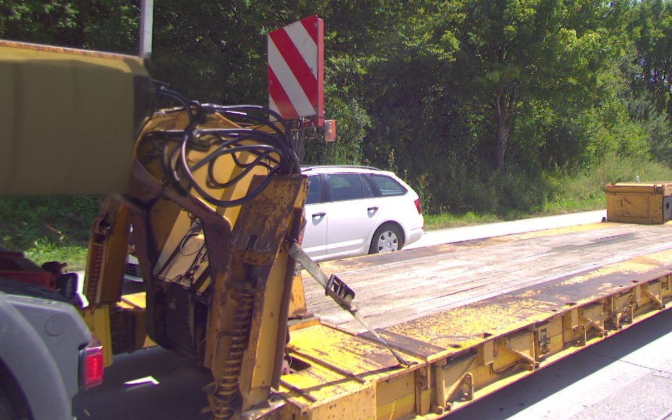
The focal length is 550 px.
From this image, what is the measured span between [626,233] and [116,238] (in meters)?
6.36

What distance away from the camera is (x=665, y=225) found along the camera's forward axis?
8.30m

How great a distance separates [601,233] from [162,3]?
6.68 m

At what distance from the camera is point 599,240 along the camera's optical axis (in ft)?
21.7

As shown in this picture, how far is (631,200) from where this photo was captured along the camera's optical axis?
362 inches

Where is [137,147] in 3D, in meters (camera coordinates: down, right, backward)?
(-0.22, -0.70, -2.00)

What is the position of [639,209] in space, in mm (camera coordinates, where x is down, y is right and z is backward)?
(-8, 5207, -9137)

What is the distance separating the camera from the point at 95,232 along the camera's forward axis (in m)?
4.25

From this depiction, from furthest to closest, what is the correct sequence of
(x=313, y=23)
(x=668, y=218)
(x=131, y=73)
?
(x=668, y=218), (x=313, y=23), (x=131, y=73)

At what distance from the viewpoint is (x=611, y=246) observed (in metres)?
6.08

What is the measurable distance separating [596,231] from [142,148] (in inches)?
273

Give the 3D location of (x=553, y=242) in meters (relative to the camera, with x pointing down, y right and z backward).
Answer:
(0.37, 2.58, -6.42)

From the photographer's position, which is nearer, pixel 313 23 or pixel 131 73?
pixel 131 73

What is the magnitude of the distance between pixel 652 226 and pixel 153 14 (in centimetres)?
792

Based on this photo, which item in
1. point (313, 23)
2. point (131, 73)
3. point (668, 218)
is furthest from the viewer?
point (668, 218)

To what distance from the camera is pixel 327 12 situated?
2.29 m

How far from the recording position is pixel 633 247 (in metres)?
5.94

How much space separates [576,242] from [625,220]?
330 centimetres

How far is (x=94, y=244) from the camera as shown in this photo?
169 inches

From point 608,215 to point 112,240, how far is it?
8335mm

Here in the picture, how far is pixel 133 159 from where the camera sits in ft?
7.12
